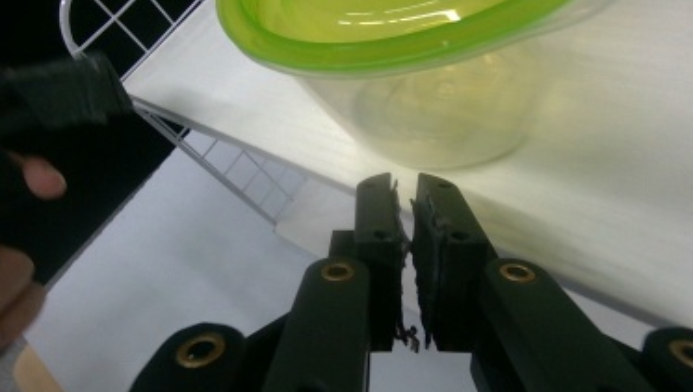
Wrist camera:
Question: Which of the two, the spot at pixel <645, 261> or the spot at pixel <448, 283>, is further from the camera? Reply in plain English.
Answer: That's the spot at pixel <645, 261>.

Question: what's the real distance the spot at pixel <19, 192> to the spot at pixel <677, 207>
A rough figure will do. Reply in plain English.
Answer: Roughly 249 mm.

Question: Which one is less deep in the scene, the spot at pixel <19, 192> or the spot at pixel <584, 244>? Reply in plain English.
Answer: The spot at pixel <584, 244> is closest.

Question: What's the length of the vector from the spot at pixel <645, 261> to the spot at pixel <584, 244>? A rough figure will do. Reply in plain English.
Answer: Approximately 23 mm.

